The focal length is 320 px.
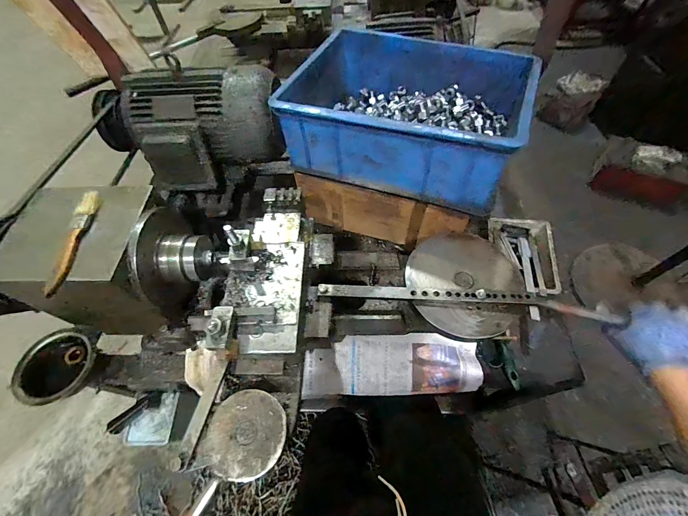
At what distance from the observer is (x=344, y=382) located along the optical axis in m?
0.583

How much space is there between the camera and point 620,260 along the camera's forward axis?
1511 mm

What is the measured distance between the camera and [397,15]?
0.837 meters

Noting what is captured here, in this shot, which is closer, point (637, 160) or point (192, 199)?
point (192, 199)

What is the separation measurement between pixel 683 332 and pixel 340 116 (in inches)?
23.41

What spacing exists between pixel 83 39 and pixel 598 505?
4.599ft

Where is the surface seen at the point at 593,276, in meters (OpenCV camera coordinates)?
(1.073, 0.078, 1.366)

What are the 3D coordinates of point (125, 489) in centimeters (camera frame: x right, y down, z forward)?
(-80.2, 84.8, 116.3)

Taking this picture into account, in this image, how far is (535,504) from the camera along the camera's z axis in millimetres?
1023

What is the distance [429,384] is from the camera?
1.854ft

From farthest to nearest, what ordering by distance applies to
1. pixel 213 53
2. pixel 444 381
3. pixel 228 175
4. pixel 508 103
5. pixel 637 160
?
pixel 637 160
pixel 213 53
pixel 228 175
pixel 508 103
pixel 444 381

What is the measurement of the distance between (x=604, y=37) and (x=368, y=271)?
258.2 centimetres

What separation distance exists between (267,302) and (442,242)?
31.2 centimetres

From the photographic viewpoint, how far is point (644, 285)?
124.5cm

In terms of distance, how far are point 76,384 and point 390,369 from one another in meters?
0.568

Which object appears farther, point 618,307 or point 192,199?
point 618,307

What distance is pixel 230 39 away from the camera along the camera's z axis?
1128mm

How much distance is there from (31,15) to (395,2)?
0.942 metres

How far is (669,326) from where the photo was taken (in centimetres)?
46.4

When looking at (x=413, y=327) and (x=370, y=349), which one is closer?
(x=413, y=327)

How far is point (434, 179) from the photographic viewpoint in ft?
1.731

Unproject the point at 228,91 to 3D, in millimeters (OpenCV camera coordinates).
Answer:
(-223, -321, 611)

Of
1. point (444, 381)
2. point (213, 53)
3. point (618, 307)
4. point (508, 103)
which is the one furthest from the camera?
point (618, 307)
